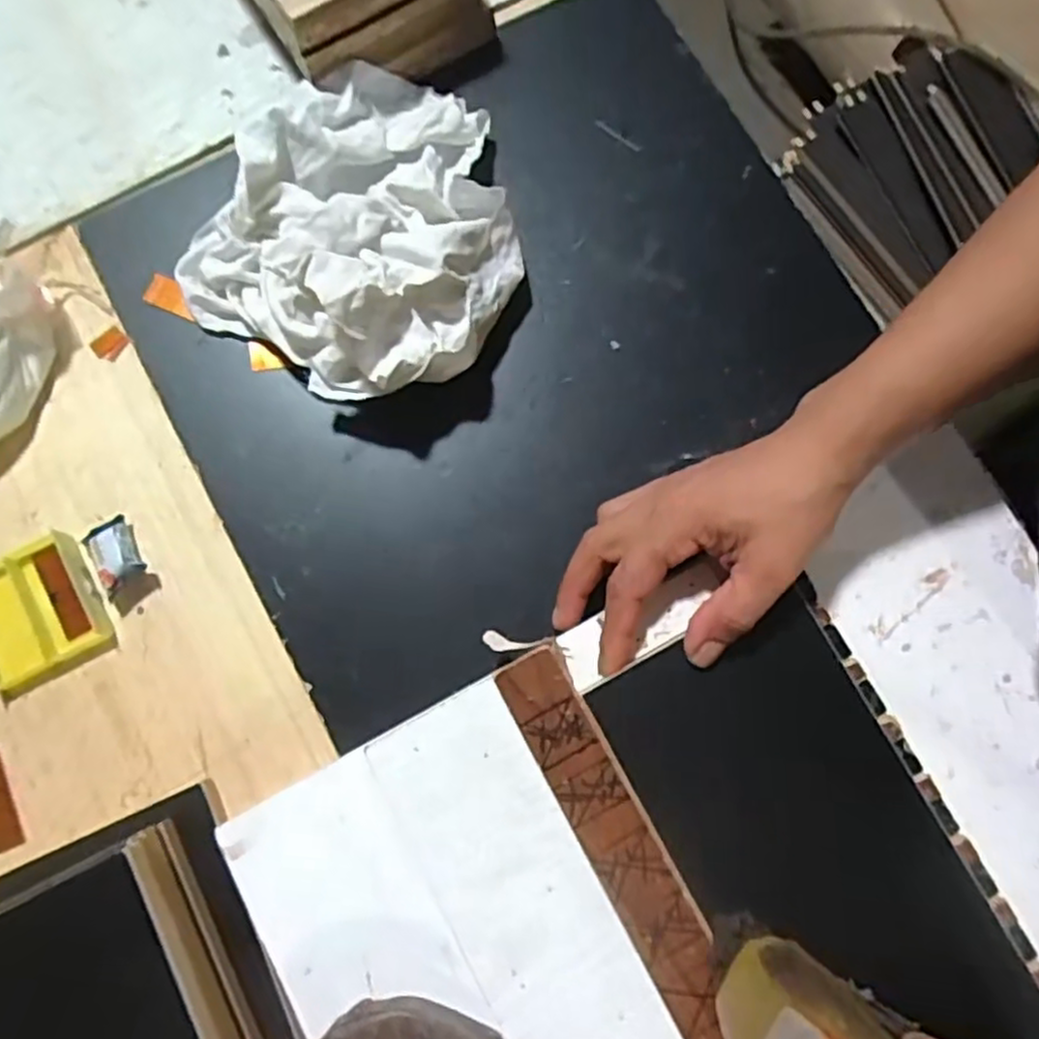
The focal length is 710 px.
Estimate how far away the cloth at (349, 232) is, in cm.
37.9
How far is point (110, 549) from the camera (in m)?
0.372
